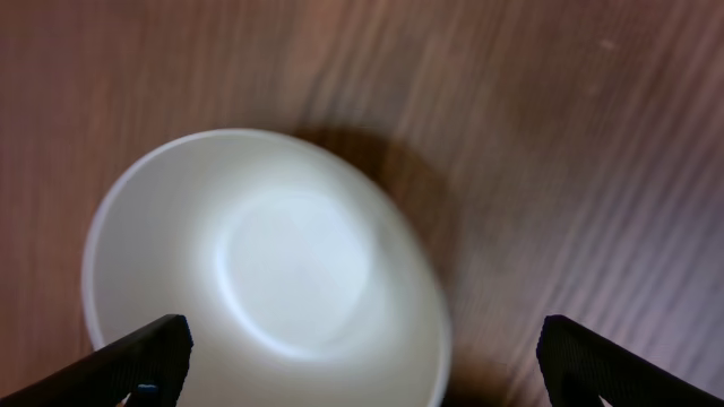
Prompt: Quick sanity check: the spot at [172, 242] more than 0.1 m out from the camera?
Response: Yes

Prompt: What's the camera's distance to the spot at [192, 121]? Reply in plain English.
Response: The range from the camera to the spot at [192, 121] is 21.5 cm.

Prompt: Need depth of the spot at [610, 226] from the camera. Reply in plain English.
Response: From the viewpoint of this photo, the spot at [610, 226] is 17.8 cm away.

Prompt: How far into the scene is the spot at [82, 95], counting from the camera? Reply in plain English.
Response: The distance from the camera to the spot at [82, 95] is 22.7 cm.

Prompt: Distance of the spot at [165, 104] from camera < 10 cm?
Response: No

